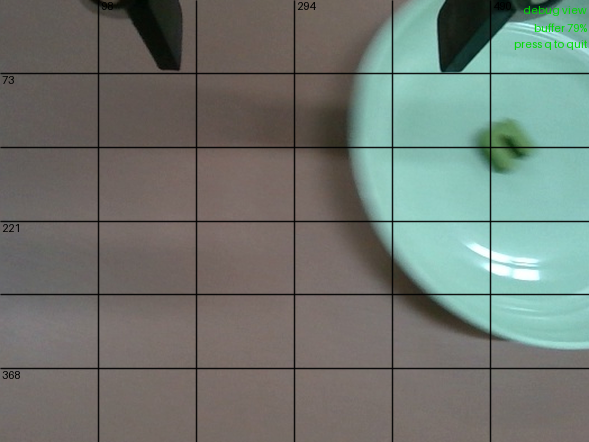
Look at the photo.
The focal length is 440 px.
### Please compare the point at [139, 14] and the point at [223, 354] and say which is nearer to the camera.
point at [139, 14]

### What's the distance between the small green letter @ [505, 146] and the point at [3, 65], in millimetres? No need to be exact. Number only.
269

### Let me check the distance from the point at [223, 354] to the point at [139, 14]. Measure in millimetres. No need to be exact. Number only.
155

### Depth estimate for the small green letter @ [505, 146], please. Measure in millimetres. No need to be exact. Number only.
233

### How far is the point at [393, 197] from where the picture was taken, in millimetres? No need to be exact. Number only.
218

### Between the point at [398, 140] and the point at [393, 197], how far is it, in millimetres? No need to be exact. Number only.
32

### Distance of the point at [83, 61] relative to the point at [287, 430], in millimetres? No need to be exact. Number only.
216

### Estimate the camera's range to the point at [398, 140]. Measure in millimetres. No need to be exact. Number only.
227

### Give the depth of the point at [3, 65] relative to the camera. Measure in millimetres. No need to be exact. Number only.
223

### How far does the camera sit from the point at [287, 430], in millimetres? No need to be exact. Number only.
208

